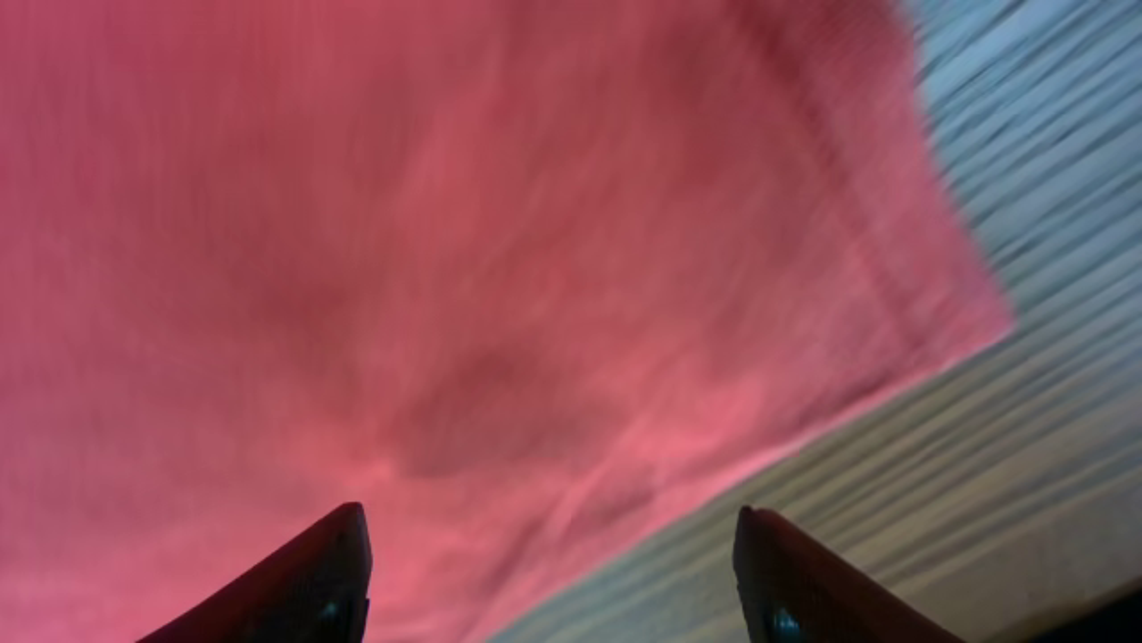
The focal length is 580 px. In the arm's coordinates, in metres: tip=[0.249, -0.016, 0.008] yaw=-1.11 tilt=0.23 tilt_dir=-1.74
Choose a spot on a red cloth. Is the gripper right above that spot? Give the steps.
Red cloth: pixel (470, 261)
Spot straight below the gripper: (545, 445)
Offset right in the image ≈ -0.011 m
Offset up in the image ≈ 0.041 m
Image right, in the arm's axes = (cos(yaw), sin(yaw)) = (cos(-1.11), sin(-1.11)) = (0.445, -0.896)
Image up, in the arm's axes = (-sin(yaw), cos(yaw)) = (0.896, 0.445)
Move = offset right · image right + offset up · image up = -0.011 · (0.445, -0.896) + 0.041 · (0.896, 0.445) = (0.032, 0.028) m
New position = tip + move = (0.249, -0.016) + (0.032, 0.028) = (0.281, 0.012) m
Distance to move = √(0.032² + 0.028²) = 0.043 m
Lined up (within 0.02 m)? 0.043 ≥ 0.02, so no
